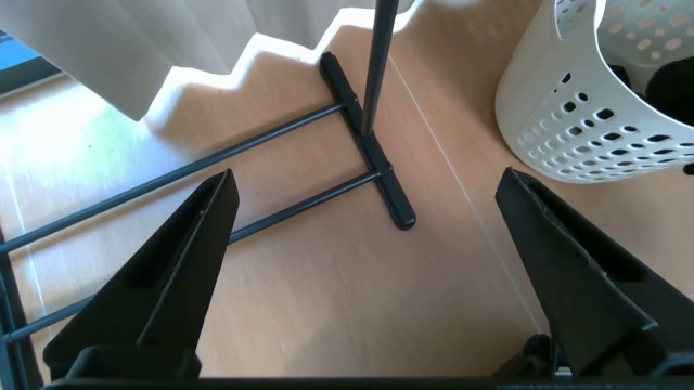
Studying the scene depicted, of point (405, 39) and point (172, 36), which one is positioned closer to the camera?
point (172, 36)

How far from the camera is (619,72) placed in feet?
2.285

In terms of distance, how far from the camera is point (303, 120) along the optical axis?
69.9 centimetres

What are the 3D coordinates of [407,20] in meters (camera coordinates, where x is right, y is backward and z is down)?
(0.143, -0.775, -0.384)

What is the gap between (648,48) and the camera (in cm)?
66.5

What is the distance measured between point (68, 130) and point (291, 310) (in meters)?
0.573

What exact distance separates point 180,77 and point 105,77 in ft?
0.583

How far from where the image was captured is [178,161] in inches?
27.18

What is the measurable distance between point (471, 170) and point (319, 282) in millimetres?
363

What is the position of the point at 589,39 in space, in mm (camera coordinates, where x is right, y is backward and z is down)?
(270, -383, -169)

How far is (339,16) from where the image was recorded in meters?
0.749

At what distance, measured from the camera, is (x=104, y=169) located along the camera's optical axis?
0.687 metres

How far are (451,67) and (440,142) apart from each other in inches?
6.91

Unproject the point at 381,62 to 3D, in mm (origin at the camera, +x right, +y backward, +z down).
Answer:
(47, -430, -161)

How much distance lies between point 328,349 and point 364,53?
23.16 inches

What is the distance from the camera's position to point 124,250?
653mm

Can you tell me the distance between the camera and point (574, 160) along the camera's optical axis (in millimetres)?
567

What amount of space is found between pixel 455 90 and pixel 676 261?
1.720 feet

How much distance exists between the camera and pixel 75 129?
27.85 inches

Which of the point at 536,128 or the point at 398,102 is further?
the point at 398,102
